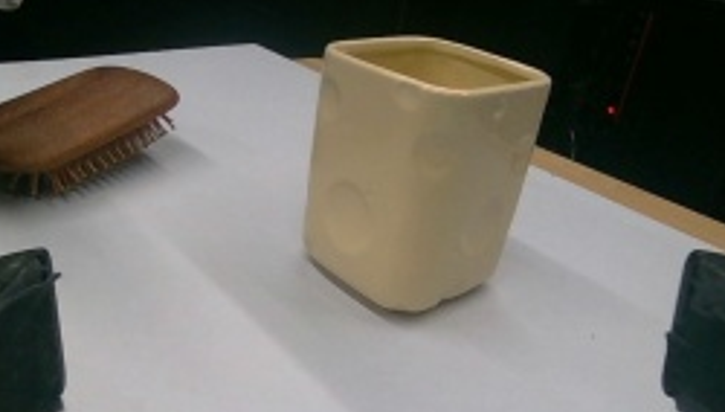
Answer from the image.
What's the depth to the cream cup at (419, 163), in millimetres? About 255 millimetres.
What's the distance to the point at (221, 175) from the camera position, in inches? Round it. About 16 inches.
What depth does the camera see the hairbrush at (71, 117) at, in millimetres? About 354 millimetres.
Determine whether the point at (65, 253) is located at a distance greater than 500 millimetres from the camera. No.
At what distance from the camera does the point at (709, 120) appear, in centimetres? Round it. About 156 centimetres.
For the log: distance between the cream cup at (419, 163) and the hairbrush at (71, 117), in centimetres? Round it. About 22 centimetres.
